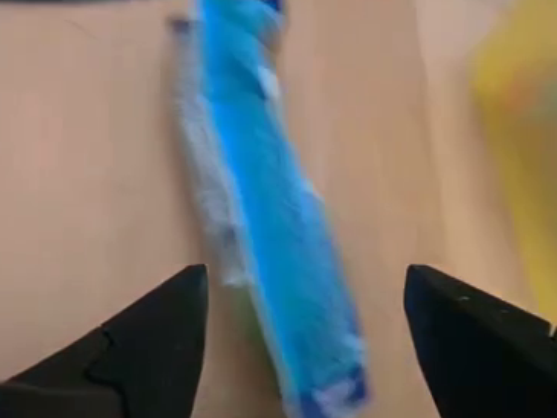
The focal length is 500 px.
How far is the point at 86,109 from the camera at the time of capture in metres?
0.139

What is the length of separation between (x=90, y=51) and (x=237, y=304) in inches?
3.43

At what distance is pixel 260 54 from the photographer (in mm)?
141

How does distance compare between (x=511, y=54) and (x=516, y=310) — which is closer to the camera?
(x=516, y=310)

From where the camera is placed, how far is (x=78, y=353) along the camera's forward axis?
0.065 meters

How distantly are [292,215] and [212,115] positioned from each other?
0.112ft

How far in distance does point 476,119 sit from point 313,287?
0.121 metres

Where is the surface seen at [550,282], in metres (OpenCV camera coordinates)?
(0.097, 0.026, 0.180)

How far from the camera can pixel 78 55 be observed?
0.471 ft

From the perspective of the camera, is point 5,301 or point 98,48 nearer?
point 5,301

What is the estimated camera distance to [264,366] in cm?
13.4

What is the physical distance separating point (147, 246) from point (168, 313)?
0.058 meters

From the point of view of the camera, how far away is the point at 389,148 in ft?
0.580

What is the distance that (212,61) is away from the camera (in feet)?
0.441

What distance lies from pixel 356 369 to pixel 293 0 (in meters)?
0.134

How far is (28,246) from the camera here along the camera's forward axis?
0.398 ft

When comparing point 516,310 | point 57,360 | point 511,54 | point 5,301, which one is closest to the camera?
point 57,360

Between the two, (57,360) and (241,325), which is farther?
(241,325)

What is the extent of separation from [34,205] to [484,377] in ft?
0.360

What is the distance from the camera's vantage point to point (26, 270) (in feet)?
0.392

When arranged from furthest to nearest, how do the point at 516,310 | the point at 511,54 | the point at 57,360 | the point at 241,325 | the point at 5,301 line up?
1. the point at 511,54
2. the point at 241,325
3. the point at 5,301
4. the point at 516,310
5. the point at 57,360

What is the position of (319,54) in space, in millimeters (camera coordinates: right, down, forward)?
(15, -57, 180)

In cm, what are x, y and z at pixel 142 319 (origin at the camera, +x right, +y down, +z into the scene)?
(-2.1, 1.7, 7.6)
